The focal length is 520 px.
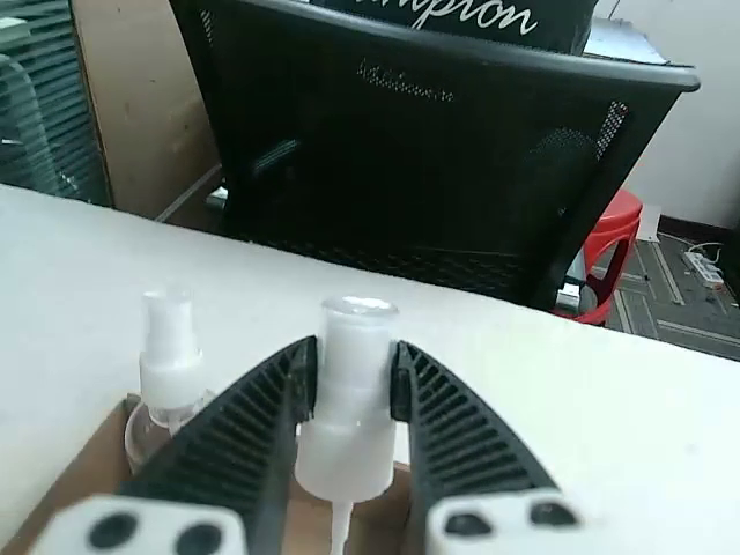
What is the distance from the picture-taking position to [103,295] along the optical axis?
0.396 metres

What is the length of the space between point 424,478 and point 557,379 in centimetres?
31.9

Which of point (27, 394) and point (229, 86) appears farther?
point (229, 86)

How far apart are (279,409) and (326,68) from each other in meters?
0.428

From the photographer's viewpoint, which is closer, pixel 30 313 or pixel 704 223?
pixel 30 313

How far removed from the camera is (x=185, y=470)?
8.7 centimetres

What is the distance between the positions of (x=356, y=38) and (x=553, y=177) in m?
0.228

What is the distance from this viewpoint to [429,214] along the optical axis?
58.0 centimetres

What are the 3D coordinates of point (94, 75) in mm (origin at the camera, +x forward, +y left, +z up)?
(932, 510, 361)

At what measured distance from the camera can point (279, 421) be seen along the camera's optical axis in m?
0.103

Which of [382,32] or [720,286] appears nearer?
[382,32]

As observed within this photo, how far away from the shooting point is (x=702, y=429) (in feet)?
1.185

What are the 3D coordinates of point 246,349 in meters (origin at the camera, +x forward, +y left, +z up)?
(0.369, 0.094, -0.051)

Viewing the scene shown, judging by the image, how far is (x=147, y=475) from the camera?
3.34 inches

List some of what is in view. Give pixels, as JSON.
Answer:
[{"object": "black mesh chair", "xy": [439, 174]}, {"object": "red stool", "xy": [612, 237]}]

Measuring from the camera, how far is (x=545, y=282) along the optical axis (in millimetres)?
611

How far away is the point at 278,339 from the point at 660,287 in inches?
69.90

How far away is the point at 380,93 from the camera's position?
1.580ft
